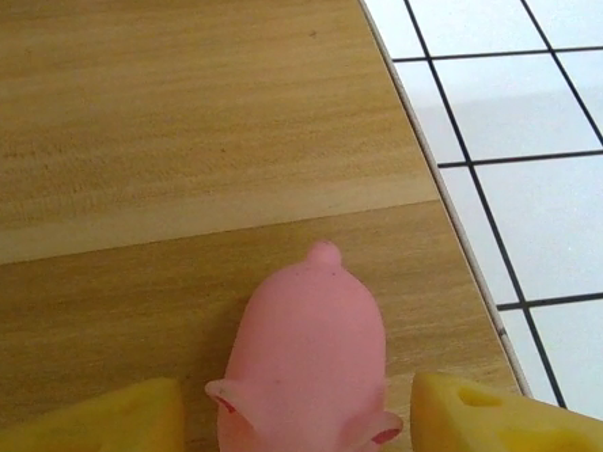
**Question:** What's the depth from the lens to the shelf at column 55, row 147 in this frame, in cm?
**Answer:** About 14.5 cm.

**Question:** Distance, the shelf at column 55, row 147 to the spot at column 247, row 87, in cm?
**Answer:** About 5.8 cm.

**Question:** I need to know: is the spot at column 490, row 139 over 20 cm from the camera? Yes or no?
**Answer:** Yes.

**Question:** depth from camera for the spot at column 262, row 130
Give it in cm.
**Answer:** About 15.2 cm.

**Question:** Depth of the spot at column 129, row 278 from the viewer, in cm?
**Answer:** About 12.6 cm.

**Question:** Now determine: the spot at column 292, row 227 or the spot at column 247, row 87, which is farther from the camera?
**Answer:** The spot at column 247, row 87.

